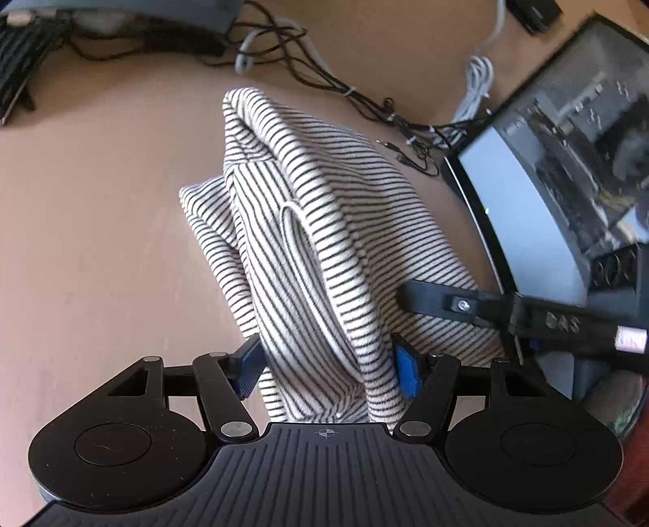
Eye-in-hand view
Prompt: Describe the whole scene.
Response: A striped black-and-white fabric item lies crumpled on a light brown surface, between the blue-lined jaws of a black gripper. Tangled black and white cables run behind it, and part of a dark device shows at the top left. On the right are a glossy dark-framed panel with reflections and a black arm-like part with white lettering.

Prompt: How far does the camera sit from pixel (339, 13)? No need to be exact. Spell it out.
Response: two hundred ninety-eight millimetres

Prompt: Tell me how far into the scene the table at (102, 243) sits, measured from the camera. No need to be exact. Spell it out.
Response: one hundred thirty-seven millimetres

Prompt: Estimate how far the table at (102, 243) lies from pixel (128, 82) in the physical scene. No need to be exact. Spell it out.
Response: one hundred ninety millimetres

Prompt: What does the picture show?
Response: A black gripper is at a bunched-up black-and-white striped cloth on a light brown tabletop, with cables and a dark-framed screen nearby.

Prompt: Please compare pixel (306, 103) and pixel (191, 330) and say which is nearer to the camera.
Response: pixel (191, 330)

